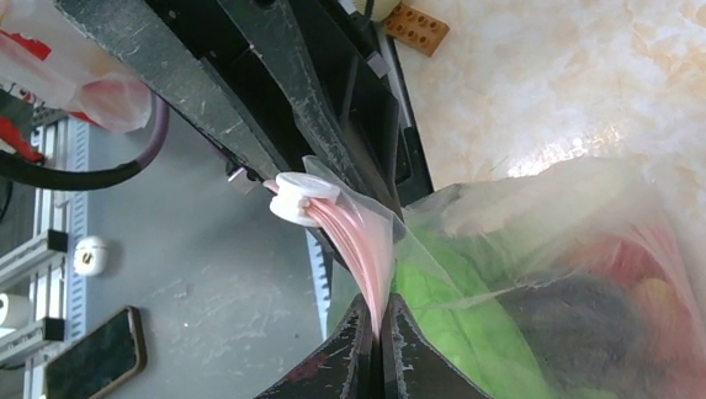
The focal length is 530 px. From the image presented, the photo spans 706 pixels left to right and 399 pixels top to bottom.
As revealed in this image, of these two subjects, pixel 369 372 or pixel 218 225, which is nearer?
pixel 369 372

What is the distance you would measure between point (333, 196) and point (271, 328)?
38.6 cm

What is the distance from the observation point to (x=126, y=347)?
591 millimetres

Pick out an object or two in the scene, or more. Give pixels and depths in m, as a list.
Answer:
- pink zipper strip [359,238]: 0.137 m

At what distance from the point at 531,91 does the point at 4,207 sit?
2.848 meters

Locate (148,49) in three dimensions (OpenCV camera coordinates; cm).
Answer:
(-6.0, -4.4, 16.6)

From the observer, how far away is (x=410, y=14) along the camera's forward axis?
51.6 cm

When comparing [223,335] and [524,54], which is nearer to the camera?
[524,54]

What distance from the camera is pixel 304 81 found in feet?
0.503

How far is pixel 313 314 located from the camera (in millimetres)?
478

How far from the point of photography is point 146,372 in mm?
578

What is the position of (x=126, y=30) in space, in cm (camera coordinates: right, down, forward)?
(-6.7, -5.0, 16.6)

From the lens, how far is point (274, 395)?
0.078 m

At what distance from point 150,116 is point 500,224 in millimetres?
515

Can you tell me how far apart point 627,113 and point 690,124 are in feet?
0.141

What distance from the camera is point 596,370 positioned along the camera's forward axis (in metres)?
0.316

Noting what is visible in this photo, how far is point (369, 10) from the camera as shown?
51.5 centimetres

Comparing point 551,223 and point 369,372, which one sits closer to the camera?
point 369,372
